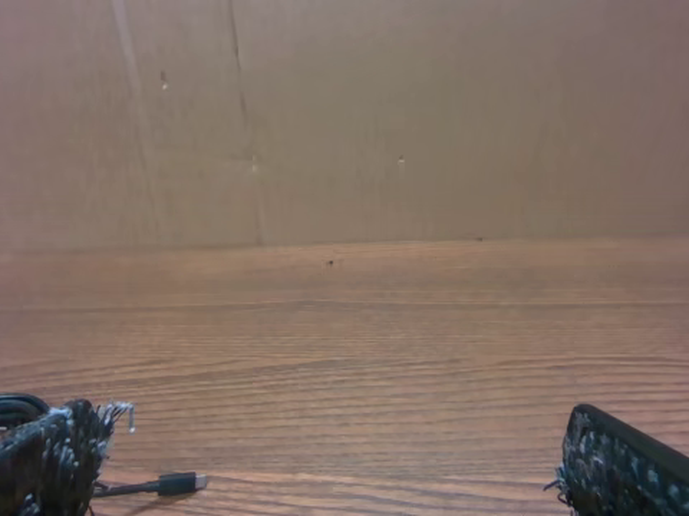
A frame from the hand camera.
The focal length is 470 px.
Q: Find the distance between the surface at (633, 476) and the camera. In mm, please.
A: About 75 mm.
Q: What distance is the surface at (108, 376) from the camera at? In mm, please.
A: About 411 mm.
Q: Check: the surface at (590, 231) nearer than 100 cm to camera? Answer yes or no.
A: Yes.
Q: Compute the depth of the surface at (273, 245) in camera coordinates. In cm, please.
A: About 64.4 cm.
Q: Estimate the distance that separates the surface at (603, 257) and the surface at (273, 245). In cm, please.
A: About 41.5 cm.
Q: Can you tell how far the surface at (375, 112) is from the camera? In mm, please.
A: About 564 mm.
